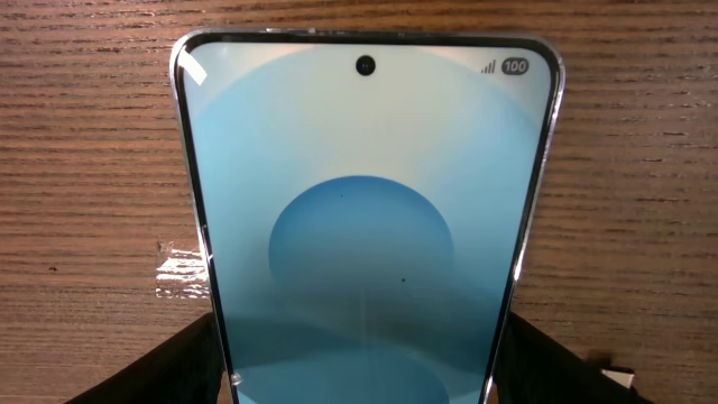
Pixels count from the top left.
Q: From the camera, how far is the point at [471, 288]? (Unit: cm)
A: The camera is 8.2 cm from the point at [471, 288].
Q: Camera-wise, the point at [421, 357] or the point at [211, 67], which is closer?
A: The point at [211, 67] is closest.
Q: Give me the range from the camera to the point at [298, 34]. (Unit: cm)
A: Maybe 7.0 cm.
